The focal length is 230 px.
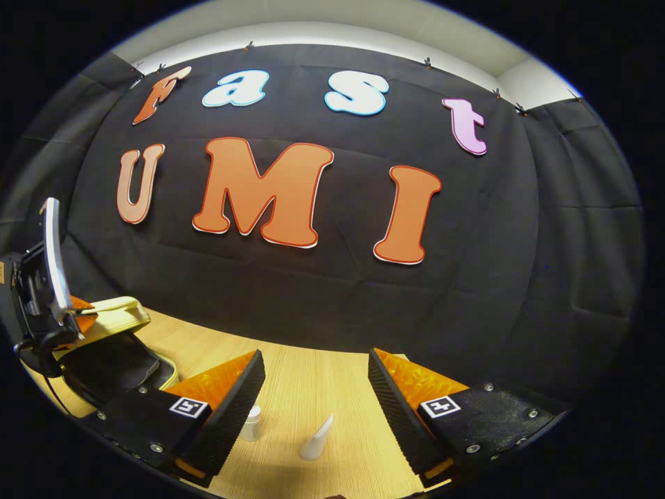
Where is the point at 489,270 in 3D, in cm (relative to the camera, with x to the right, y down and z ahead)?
(53.2, 7.3, 61.3)

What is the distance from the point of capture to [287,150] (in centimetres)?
51.2

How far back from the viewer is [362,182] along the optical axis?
21.43 inches

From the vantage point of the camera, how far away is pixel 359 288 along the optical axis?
598 mm

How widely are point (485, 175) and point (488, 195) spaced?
7.7cm

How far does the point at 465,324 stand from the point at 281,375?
626mm

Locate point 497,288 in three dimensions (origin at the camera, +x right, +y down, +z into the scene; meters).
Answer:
(0.591, 0.148, 0.623)

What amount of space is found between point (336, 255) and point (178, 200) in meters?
0.482

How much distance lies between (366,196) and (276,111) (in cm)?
37.3

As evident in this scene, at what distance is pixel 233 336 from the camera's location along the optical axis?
624mm

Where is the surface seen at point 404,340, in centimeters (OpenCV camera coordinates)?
(24.6, 33.7, 65.7)

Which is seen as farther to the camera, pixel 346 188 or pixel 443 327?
pixel 443 327

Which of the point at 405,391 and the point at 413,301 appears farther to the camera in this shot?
the point at 413,301

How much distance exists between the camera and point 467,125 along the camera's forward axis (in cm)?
53.4

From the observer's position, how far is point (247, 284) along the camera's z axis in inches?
22.77

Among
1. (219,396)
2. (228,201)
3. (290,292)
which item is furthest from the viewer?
(290,292)

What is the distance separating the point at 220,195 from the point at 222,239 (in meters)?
0.133

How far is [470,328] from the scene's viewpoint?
64.2cm

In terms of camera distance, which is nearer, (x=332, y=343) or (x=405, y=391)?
(x=405, y=391)

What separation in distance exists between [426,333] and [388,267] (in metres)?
0.311

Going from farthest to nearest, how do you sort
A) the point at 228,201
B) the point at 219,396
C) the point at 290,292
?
the point at 290,292, the point at 228,201, the point at 219,396

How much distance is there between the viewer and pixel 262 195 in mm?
523

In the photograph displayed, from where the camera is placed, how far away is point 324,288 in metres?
0.592
